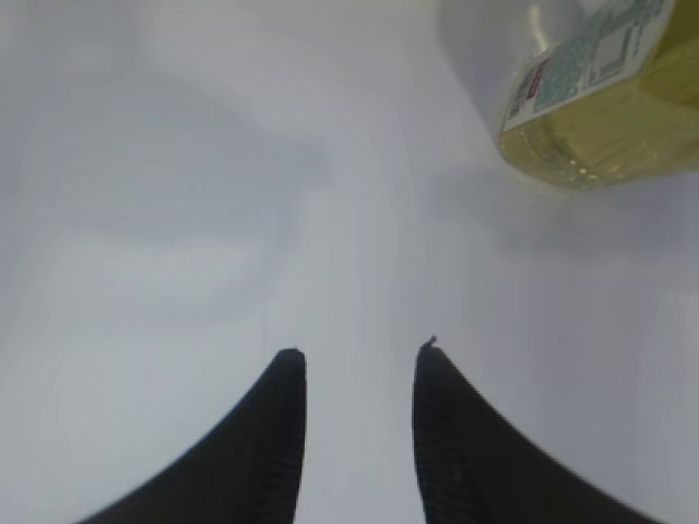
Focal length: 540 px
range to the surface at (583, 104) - 196 mm.
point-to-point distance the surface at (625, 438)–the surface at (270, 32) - 282 mm.
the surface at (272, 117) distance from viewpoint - 272 mm.
